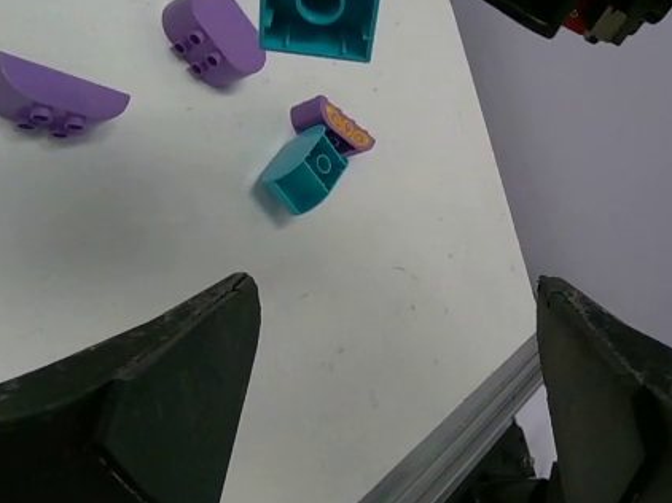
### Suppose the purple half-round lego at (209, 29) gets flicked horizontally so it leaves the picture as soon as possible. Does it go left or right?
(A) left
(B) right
(A) left

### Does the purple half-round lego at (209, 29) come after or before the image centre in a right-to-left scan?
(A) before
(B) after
(B) after

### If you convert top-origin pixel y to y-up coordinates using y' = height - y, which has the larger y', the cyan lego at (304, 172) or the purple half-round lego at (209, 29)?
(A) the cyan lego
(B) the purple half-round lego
(B) the purple half-round lego

